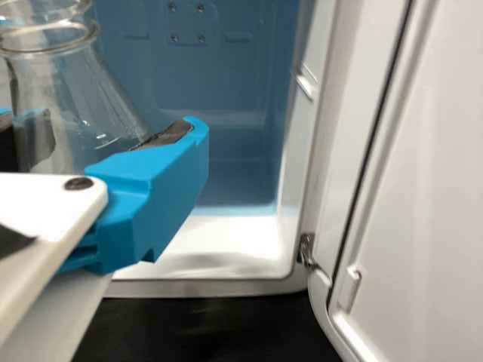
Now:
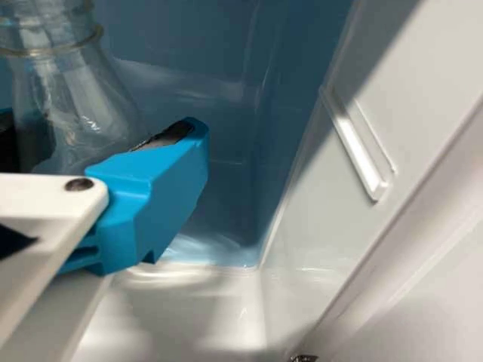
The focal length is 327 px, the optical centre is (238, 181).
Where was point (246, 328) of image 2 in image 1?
[269, 247]
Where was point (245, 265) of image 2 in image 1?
[266, 215]
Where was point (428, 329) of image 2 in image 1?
[343, 152]
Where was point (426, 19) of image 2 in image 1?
[315, 12]
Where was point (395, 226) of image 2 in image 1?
[319, 106]
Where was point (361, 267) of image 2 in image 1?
[312, 138]
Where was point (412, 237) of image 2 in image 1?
[328, 109]
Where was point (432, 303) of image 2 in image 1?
[342, 137]
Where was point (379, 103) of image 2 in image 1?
[308, 57]
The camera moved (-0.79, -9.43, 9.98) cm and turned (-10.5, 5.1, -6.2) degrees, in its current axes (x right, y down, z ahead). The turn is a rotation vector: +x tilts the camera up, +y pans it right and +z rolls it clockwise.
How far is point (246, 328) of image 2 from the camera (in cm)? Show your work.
Match in image 1: (269, 247)
Lens distortion: small
With the camera's turn undone = (269, 247) rotated by (10.5, -5.1, 6.2) degrees = (236, 187)
Shift in y = 187 − 328 = -141 px
Pixels from centre = 187 − 181 = 6 px
Depth = (focal length × move down − pixels from centre × move ahead) ÷ shift = (327 × (-9.43) − 6 × 9.98) ÷ (-141) = (-3083.61 − 59.88) ÷ (-141) = -3143.49 ÷ (-141) = 22.3 cm
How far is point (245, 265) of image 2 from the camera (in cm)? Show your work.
Match in image 1: (266, 215)
Lens distortion: small
With the camera's turn undone = (266, 215) rotated by (10.5, -5.1, 6.2) degrees = (236, 156)
Shift in y = 156 − 265 = -109 px
Pixels from centre = 156 − 181 = -25 px
Depth = (focal length × move down − pixels from centre × move ahead) ÷ shift = (327 × (-9.43) − (-25) × 9.98) ÷ (-109) = (-3083.61 − (-249.5)) ÷ (-109) = -2834.11 ÷ (-109) = 26.0 cm
